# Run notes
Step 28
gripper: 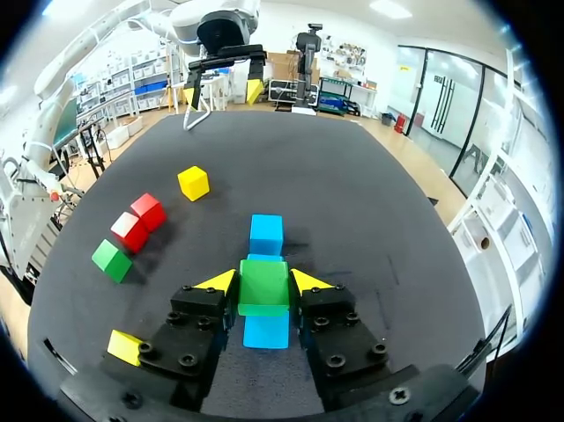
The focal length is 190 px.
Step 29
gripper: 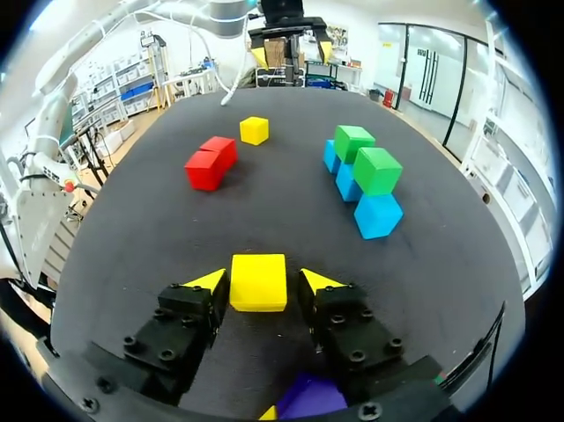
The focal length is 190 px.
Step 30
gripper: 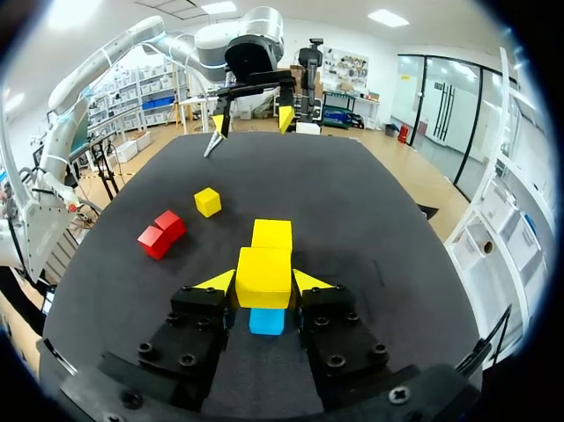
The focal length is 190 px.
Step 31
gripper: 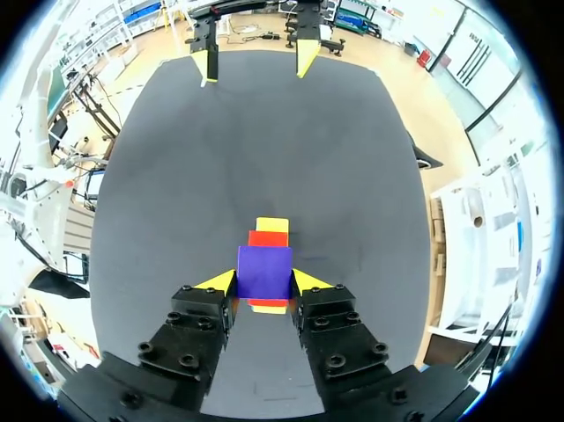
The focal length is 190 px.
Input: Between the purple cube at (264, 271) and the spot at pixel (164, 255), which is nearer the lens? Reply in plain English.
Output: In the depth comparison of the spot at pixel (164, 255) and the purple cube at (264, 271), the closer one is the purple cube at (264, 271).
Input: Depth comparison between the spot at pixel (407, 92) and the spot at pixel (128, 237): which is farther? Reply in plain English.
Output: When the spot at pixel (407, 92) and the spot at pixel (128, 237) are compared by camera distance, the farther is the spot at pixel (407, 92).
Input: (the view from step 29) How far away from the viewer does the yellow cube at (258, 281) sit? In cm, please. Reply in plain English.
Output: Relative to the camera, the yellow cube at (258, 281) sits at a depth of 9 centimetres.
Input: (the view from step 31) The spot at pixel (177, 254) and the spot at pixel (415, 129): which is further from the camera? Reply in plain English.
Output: Comparing the spot at pixel (177, 254) with the spot at pixel (415, 129), the object at greater depth is the spot at pixel (415, 129).
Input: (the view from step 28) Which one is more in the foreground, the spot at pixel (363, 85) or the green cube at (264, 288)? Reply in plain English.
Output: Between the spot at pixel (363, 85) and the green cube at (264, 288), the one more in the foreground is the green cube at (264, 288).
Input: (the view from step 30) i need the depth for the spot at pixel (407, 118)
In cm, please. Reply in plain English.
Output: The z-distance from the camera to the spot at pixel (407, 118) is 324 centimetres.
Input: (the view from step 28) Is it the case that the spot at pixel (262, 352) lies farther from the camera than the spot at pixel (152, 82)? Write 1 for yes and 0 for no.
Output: 0
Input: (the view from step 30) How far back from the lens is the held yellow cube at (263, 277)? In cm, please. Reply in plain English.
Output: The image puts the held yellow cube at (263, 277) at a depth of 10 centimetres.
